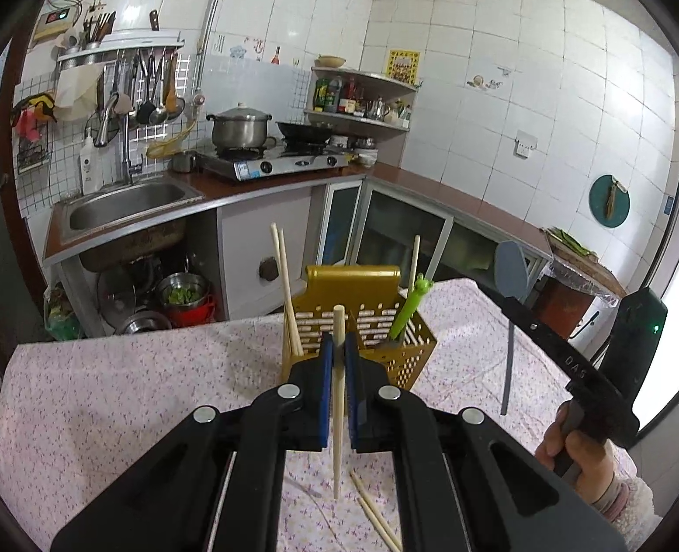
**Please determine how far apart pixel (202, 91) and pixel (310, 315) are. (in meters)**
1.329 metres.

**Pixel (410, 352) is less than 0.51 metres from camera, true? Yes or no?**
Yes.

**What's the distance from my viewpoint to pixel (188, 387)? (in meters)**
0.289 metres.

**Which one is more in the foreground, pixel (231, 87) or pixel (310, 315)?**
Pixel (310, 315).

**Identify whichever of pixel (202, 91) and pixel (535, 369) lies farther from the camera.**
Pixel (202, 91).

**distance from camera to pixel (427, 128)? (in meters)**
1.631 metres.

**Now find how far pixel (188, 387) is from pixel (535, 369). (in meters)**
0.587 metres.

